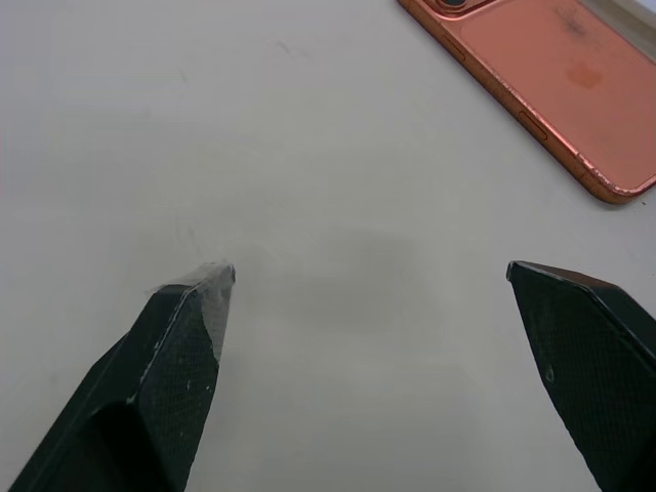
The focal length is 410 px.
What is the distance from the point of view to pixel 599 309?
6.8 cm

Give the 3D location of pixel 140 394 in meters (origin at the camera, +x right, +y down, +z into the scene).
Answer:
(-0.027, 0.021, 0.057)

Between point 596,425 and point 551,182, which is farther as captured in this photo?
point 551,182

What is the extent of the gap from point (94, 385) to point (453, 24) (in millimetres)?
193

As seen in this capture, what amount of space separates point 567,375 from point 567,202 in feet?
0.310

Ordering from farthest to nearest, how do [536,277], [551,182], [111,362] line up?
[551,182] → [536,277] → [111,362]

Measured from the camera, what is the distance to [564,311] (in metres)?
0.077

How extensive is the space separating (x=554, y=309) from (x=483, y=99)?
11.6 centimetres

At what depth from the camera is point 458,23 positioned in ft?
0.589

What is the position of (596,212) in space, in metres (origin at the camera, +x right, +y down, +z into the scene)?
(0.098, -0.013, 0.147)

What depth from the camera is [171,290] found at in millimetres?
74

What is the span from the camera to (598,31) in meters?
0.180

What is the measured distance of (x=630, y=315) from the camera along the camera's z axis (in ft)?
0.216

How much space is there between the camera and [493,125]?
16.1 centimetres

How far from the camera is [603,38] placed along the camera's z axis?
0.178 meters

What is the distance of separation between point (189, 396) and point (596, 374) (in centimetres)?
7.0

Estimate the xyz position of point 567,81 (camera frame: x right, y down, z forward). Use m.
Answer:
(0.101, -0.070, 0.168)

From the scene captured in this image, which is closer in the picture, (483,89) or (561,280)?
(561,280)

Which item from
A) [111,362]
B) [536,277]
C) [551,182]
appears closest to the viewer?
[111,362]

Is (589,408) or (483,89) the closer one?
(589,408)

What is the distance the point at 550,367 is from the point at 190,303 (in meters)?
0.072

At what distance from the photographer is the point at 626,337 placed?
6.2 cm
